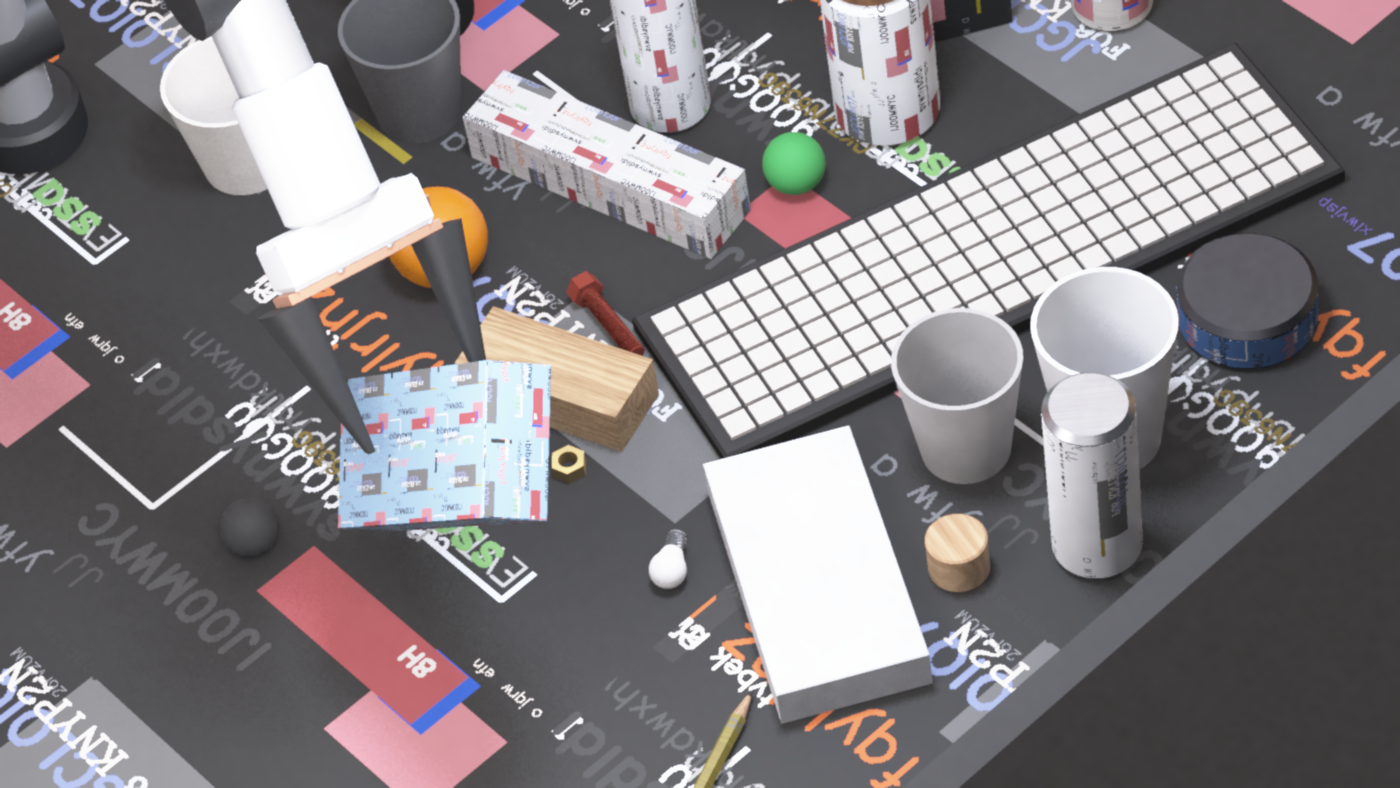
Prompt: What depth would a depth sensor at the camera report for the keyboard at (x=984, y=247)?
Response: 2.59 m

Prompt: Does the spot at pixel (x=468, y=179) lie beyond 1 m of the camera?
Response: Yes

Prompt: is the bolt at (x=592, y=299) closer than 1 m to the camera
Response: No

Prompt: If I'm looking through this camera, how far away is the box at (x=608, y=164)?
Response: 2.64 m

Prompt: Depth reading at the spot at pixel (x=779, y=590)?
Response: 2.43 m

